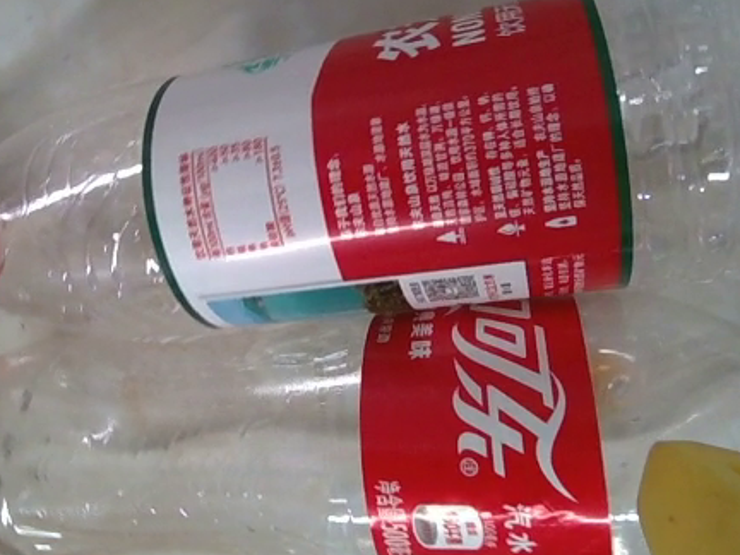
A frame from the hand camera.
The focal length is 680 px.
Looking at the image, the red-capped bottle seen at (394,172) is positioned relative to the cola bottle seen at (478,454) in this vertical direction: up.
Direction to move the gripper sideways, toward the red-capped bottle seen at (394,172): right.
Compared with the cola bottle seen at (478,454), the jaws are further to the left in the image.
